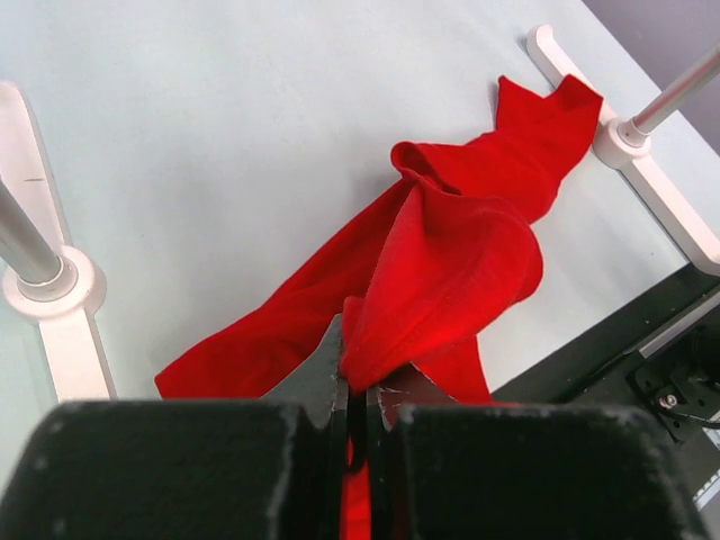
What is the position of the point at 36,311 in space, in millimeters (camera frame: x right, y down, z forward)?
(-223, 26, 296)

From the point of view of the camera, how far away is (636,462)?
0.032 m

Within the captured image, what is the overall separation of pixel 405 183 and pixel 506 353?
18.1 centimetres

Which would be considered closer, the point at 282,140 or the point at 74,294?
the point at 74,294

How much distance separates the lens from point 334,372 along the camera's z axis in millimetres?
95

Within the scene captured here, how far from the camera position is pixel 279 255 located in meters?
0.382

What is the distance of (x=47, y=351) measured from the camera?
296mm

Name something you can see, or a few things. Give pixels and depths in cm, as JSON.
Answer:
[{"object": "t-shirt", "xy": [360, 377], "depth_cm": 9.2}]

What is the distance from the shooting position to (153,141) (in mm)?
400

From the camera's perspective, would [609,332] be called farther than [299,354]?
Yes

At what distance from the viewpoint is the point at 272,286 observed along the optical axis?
0.370 meters

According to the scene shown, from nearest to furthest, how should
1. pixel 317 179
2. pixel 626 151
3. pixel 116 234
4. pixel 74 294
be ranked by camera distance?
pixel 74 294, pixel 116 234, pixel 317 179, pixel 626 151

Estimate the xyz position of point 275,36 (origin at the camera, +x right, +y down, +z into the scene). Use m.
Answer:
(-0.099, -0.263, 0.484)

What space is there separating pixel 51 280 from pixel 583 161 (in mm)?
538

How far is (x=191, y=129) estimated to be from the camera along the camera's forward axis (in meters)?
0.413

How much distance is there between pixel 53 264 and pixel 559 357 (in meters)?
0.417

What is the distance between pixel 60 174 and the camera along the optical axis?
36.8cm

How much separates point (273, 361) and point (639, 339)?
361mm
